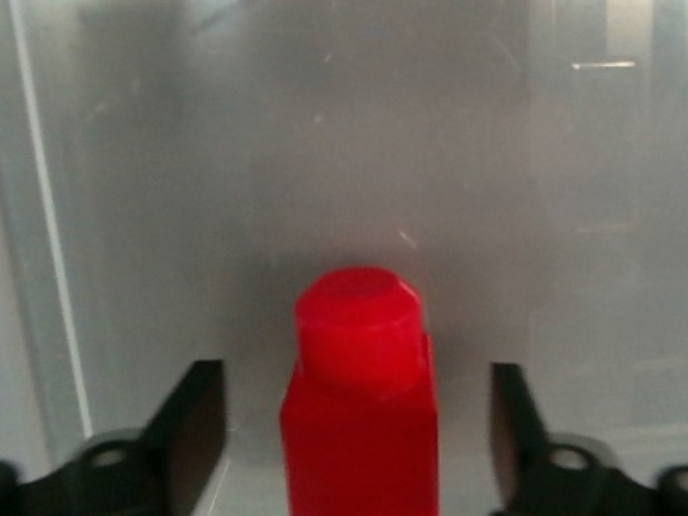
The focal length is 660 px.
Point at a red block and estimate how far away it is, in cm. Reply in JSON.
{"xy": [360, 450], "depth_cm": 13.1}
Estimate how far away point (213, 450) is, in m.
0.149
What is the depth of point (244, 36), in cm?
14.6
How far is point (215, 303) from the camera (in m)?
0.162
